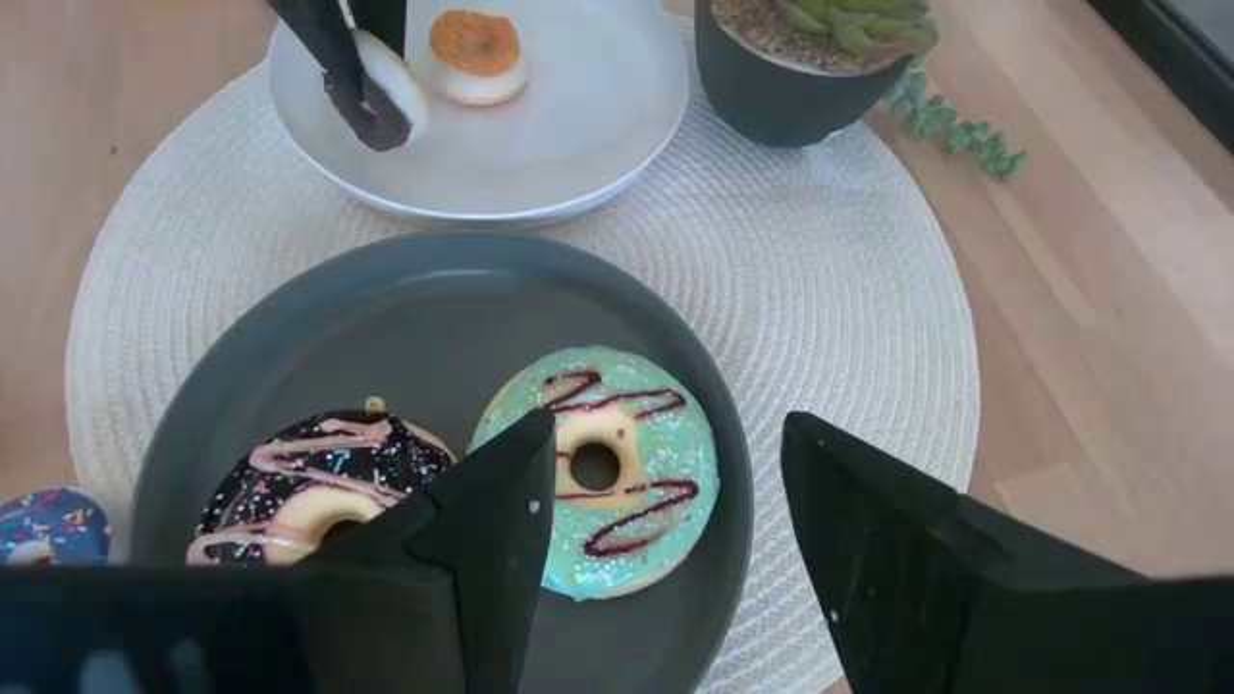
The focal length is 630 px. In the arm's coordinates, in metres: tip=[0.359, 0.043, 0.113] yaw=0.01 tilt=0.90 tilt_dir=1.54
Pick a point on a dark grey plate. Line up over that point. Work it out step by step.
Dark grey plate: at (409, 324)
Going straight down, the gripper lands at: (632, 560)
Offset right in the image ≈ -0.084 m
Offset up in the image ≈ 0.091 m
Image right, in the arm's axes = (cos(yaw), sin(yaw)) = (cos(0.01), sin(0.01)) = (1.000, 0.010)
Image up, in the arm's axes = (-sin(yaw), cos(yaw)) = (-0.010, 1.000)
Move = offset right × image right + offset up × image up = -0.084 × (1.000, 0.010) + 0.091 × (-0.010, 1.000) = (-0.085, 0.090) m
New position = tip + move = (0.359, 0.043) + (-0.085, 0.090) = (0.274, 0.133) m
Distance to move = √((-0.085)² + 0.090²) = 0.124 m
Lined up before the move (within 0.02 m)? 0.124 ≥ 0.02, so no
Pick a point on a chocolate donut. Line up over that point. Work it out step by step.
Chocolate donut: at (340, 465)
Going straight down, the gripper lands at: (632, 560)
Offset right in the image ≈ -0.088 m
Offset up in the image ≈ 0.024 m
Image right, in the arm's axes = (cos(yaw), sin(yaw)) = (cos(0.01), sin(0.01)) = (1.000, 0.010)
Image up, in the arm's axes = (-sin(yaw), cos(yaw)) = (-0.010, 1.000)
Move = offset right × image right + offset up × image up = -0.088 × (1.000, 0.010) + 0.024 × (-0.010, 1.000) = (-0.088, 0.023) m
New position = tip + move = (0.359, 0.043) + (-0.088, 0.023) = (0.271, 0.066) m
Distance to move = √((-0.088)² + 0.023²) = 0.091 m
Lined up before the move (within 0.02 m)? 0.091 ≥ 0.02, so no
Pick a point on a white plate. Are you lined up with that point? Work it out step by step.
White plate: at (511, 164)
Going straight down, the gripper lands at: (632, 560)
Offset right in the image ≈ -0.052 m
Offset up in the image ≈ 0.181 m
Image right, in the arm's axes = (cos(yaw), sin(yaw)) = (cos(0.01), sin(0.01)) = (1.000, 0.010)
Image up, in the arm's axes = (-sin(yaw), cos(yaw)) = (-0.010, 1.000)
Move = offset right × image right + offset up × image up = -0.052 × (1.000, 0.010) + 0.181 × (-0.010, 1.000) = (-0.054, 0.180) m
New position = tip + move = (0.359, 0.043) + (-0.054, 0.180) = (0.305, 0.223) m
Distance to move = √((-0.054)² + 0.180²) = 0.188 m
Lined up (within 0.02 m)? 0.188 ≥ 0.02, so no
